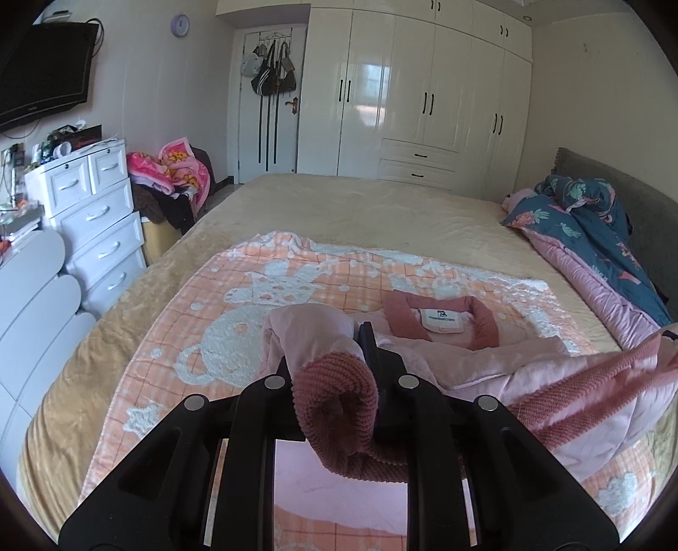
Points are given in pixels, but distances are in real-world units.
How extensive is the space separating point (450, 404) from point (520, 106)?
3.179 m

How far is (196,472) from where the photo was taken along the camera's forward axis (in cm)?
4.4

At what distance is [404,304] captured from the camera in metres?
0.473

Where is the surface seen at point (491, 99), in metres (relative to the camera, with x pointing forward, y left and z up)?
(1.896, -1.558, 1.739)

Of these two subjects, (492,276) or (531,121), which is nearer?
(492,276)

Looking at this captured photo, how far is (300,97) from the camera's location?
2055mm

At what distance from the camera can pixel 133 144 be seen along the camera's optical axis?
1.234 m

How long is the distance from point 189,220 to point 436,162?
2259 millimetres

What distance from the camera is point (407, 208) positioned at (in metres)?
1.144

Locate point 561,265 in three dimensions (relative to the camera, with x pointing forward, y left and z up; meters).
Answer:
(0.763, -0.892, 0.016)

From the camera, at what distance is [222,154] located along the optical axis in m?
2.752

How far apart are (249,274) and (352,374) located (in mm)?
532

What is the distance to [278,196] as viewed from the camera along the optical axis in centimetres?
110.7

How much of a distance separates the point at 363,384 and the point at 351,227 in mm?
826

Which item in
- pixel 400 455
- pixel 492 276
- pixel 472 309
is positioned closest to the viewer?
pixel 400 455

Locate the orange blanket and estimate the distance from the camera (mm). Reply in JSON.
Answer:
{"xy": [204, 339], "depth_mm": 390}

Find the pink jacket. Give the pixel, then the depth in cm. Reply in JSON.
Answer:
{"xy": [475, 356], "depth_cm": 24.1}

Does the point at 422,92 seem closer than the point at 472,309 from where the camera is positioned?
No

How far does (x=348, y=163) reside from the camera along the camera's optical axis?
2.394m
